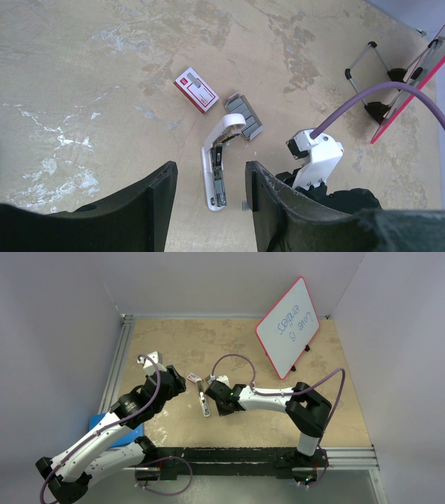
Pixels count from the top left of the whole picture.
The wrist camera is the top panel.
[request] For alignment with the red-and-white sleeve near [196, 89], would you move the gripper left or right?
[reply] left
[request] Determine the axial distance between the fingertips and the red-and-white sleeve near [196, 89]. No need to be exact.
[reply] around 21 centimetres
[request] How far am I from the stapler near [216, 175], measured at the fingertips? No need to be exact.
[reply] around 20 centimetres
